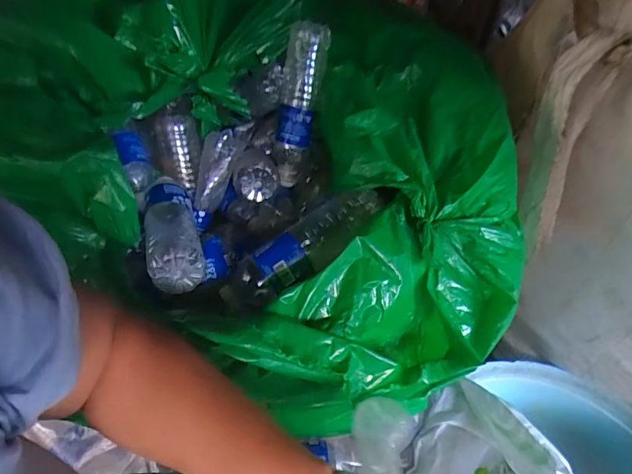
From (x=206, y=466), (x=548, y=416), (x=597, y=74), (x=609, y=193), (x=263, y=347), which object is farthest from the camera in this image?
(x=548, y=416)

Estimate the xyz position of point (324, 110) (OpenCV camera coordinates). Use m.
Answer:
(0.011, -0.169, 0.599)

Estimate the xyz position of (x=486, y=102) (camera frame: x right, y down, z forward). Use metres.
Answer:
(0.214, -0.168, 0.565)

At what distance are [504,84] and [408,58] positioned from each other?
0.189 metres

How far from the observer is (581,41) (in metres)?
0.566

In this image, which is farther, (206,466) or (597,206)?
(597,206)

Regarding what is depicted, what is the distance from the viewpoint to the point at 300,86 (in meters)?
0.618

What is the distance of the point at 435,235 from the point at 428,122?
0.187 metres

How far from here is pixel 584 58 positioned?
0.545 m

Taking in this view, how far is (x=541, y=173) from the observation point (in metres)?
0.622

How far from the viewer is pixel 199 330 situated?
1.227 feet

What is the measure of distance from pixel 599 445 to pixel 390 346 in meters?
0.772

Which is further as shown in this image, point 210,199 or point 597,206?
point 597,206

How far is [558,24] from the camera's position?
1.884 feet

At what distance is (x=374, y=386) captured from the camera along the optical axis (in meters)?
0.426

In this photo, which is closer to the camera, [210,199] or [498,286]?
[498,286]

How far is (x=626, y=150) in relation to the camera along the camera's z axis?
614mm

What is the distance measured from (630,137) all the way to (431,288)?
0.372 metres

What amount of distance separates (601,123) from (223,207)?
0.561 metres

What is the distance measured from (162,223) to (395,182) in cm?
26.1

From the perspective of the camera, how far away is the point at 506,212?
0.517 meters

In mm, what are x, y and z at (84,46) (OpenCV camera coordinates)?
(-320, -263, 616)

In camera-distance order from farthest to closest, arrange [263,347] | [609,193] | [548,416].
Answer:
[548,416]
[609,193]
[263,347]
